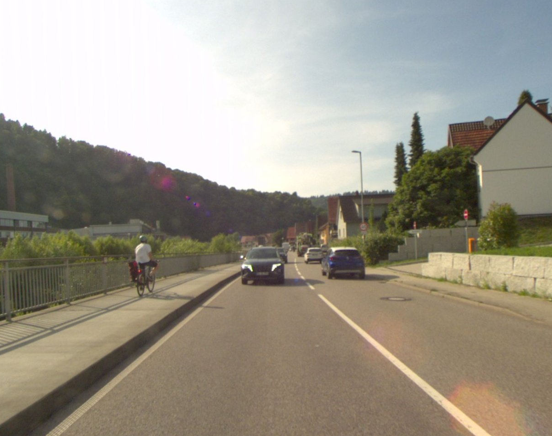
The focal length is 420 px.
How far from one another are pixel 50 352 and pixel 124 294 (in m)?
7.86

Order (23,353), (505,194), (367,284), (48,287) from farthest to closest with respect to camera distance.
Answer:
(505,194) > (367,284) > (48,287) > (23,353)

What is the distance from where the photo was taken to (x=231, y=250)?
45.4 metres

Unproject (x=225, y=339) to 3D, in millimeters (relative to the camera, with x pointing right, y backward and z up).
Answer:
(-956, -7508, -2280)

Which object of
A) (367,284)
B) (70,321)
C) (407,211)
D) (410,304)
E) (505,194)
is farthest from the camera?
(407,211)

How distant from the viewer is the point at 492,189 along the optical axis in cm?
2832

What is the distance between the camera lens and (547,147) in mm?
27951

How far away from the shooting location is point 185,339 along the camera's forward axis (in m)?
7.52

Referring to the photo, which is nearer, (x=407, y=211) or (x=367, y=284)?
(x=367, y=284)

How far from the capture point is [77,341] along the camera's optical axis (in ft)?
21.8

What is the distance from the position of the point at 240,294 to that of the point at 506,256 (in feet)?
29.1

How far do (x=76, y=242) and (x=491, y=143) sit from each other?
55.7 metres

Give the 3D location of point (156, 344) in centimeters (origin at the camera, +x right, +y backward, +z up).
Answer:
(-217, -722, -229)

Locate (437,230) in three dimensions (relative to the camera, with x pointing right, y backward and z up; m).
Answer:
(11.03, -29.11, -0.98)

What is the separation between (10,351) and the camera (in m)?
6.04

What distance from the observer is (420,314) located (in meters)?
10.2

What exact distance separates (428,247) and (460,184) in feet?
18.3

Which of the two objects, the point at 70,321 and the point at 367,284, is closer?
the point at 70,321

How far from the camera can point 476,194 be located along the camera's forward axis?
97.0 feet

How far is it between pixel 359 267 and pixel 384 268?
352 inches

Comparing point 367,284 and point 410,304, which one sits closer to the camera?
point 410,304

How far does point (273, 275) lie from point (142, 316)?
980 centimetres

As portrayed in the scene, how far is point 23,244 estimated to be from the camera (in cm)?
5272
